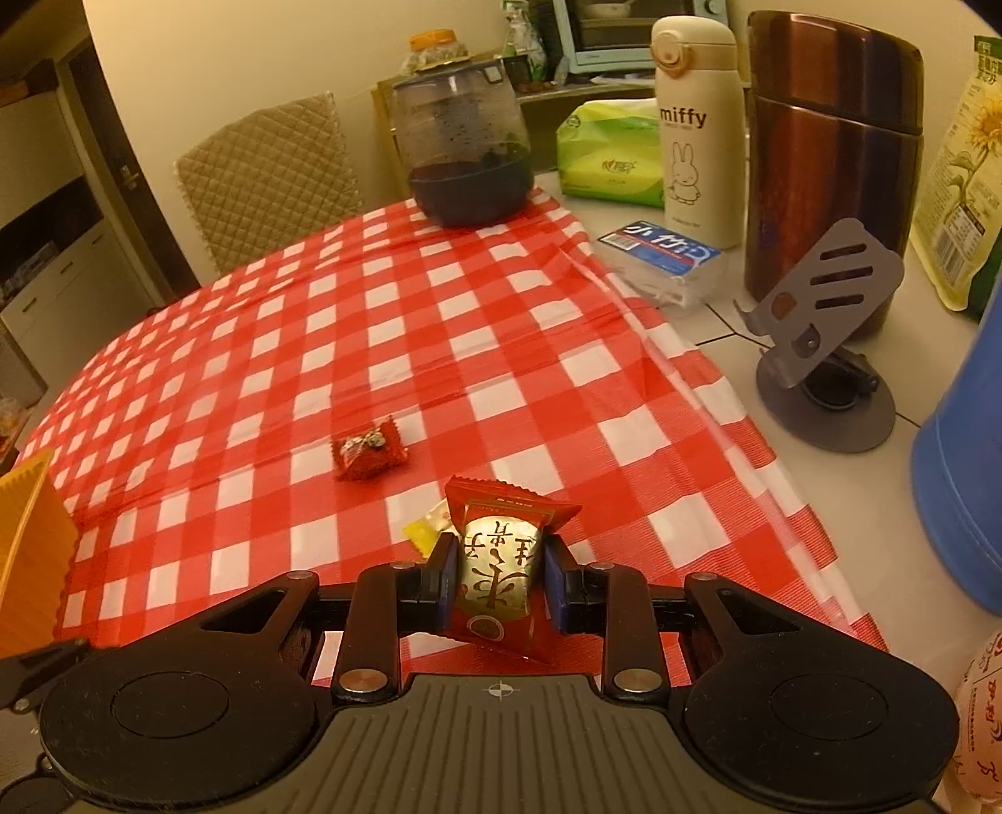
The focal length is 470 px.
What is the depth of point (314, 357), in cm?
33.0
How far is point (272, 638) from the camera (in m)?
0.063
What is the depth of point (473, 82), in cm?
33.0
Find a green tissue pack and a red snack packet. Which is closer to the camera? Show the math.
Green tissue pack: pixel (610, 139), depth ≈ 38.5 cm
Red snack packet: pixel (374, 450), depth ≈ 23.1 cm
Compare the depths: 23.1 < 38.5
Closer: red snack packet
